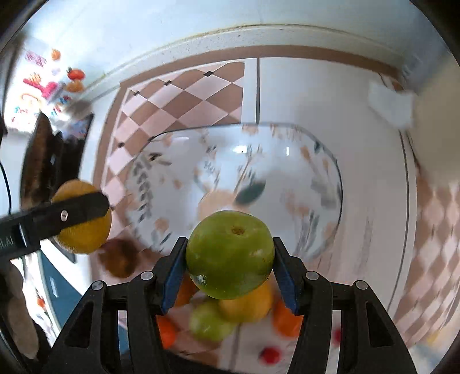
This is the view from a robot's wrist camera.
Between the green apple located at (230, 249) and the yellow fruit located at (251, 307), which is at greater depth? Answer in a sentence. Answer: For the green apple located at (230, 249) versus the yellow fruit located at (251, 307), the deeper object is the yellow fruit.
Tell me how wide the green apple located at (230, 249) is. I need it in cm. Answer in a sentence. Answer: The green apple located at (230, 249) is approximately 4.9cm in width.
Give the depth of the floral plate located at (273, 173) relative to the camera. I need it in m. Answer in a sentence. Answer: Seen from the camera, the floral plate located at (273, 173) lies at a depth of 0.199m.
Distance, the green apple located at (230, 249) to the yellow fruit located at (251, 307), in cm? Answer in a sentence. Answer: The direct distance between the green apple located at (230, 249) and the yellow fruit located at (251, 307) works out to 11.1cm.
